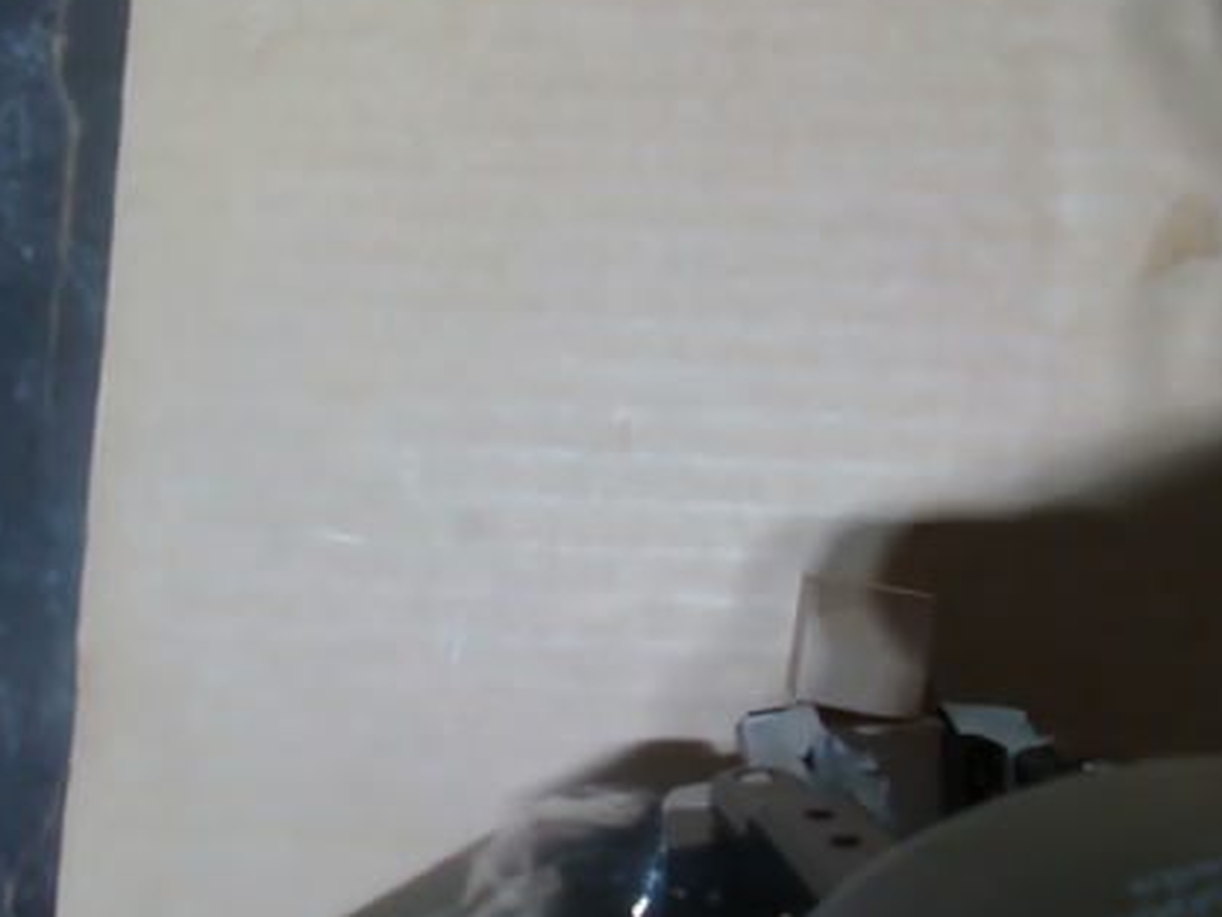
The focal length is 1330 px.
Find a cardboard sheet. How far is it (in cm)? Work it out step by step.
Pixel: (685, 233)
Endpoints: (101, 439), (1147, 439)
Size in the image = 1147 - 101 = 1046 px
Actual size ≈ 18.0 cm
Distance = focal length * actual size / size in the image = 1330 * 18.0 / 1046 = 22.9 cm
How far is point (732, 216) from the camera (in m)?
0.233
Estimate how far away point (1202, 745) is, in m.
0.220
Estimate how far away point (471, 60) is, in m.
0.237
